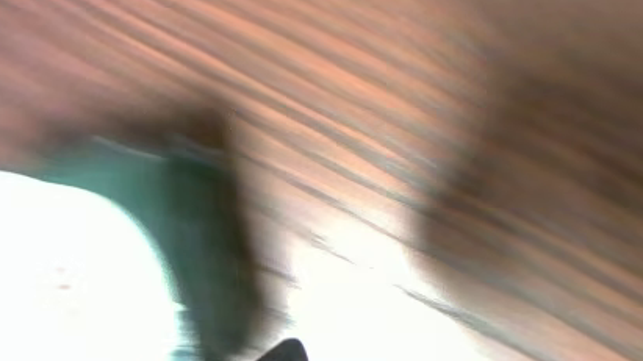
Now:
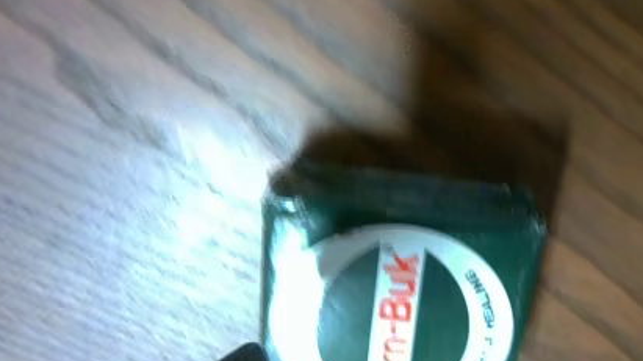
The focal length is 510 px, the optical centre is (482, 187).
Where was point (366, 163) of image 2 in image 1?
out of view
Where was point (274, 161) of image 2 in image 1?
out of view
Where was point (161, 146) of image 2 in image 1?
out of view
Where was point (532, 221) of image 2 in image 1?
out of view
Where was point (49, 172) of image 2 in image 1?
out of view
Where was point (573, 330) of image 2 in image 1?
out of view
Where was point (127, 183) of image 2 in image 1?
out of view
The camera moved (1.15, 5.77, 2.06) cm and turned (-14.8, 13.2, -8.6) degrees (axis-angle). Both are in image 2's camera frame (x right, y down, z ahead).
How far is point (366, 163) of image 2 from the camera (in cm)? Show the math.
Same point in image 1: out of view, so can't triangulate
Depth by eye ≈ 12.9 cm
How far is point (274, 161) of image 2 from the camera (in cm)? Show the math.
Same point in image 1: out of view, so can't triangulate
Depth by eye ≈ 12.7 cm
